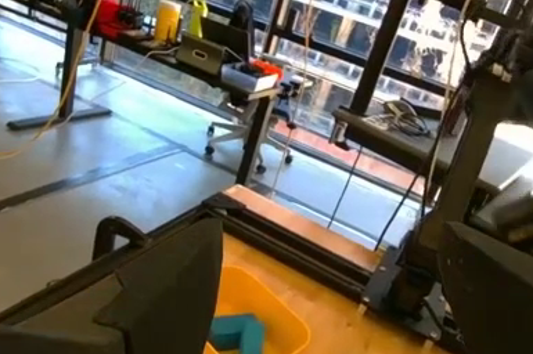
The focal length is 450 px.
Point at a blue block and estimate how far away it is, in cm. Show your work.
Pixel: (226, 328)
Edges: (231, 315), (235, 349)
Apparent size = sqrt((235 - 231)^2 + (349 - 315)^2) = 34 px
Real size: about 3.9 cm
Depth = focal length * real size / apparent size = 450 * 3.9 / 34 = 51.6 cm
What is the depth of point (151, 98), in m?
3.806
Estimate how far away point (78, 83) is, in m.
3.646
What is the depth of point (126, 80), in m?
4.043
